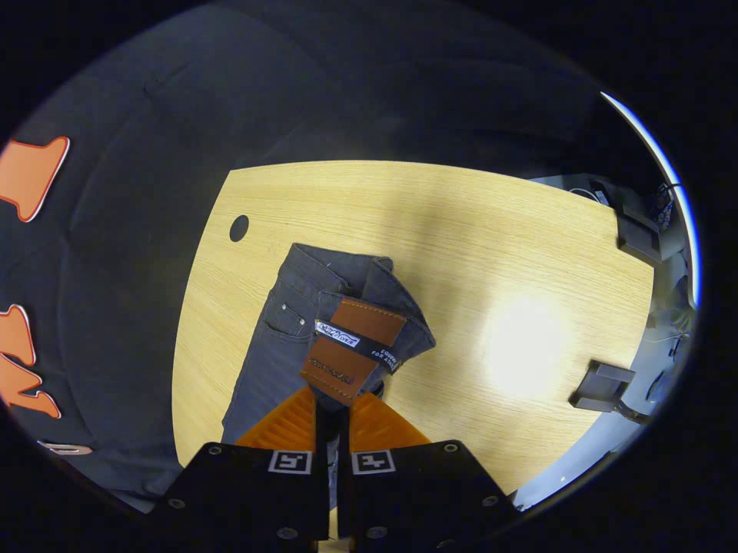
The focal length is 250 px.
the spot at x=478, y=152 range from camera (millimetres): 698
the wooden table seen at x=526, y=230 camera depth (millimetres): 227
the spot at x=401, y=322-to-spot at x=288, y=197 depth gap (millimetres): 228
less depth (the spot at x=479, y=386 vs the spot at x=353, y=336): spot at x=353, y=336
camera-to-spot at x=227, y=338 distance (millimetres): 348
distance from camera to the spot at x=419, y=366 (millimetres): 240
